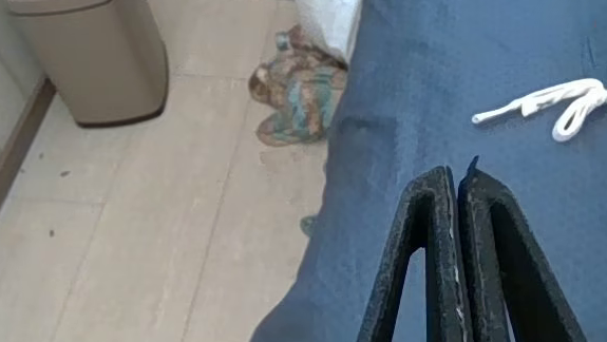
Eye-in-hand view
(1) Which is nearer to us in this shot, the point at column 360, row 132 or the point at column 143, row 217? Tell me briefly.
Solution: Pretty sure it's the point at column 360, row 132.
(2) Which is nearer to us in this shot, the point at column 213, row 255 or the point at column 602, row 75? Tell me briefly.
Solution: Pretty sure it's the point at column 602, row 75.
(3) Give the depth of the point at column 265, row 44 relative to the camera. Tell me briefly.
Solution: About 4.7 feet.
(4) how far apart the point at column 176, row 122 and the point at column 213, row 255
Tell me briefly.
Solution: I'd say 1.0 feet.
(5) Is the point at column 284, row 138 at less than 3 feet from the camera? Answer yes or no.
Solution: no
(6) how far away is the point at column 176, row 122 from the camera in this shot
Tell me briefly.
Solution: Roughly 4.5 feet.
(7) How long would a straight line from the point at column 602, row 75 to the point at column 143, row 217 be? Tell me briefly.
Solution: I'd say 2.9 feet.
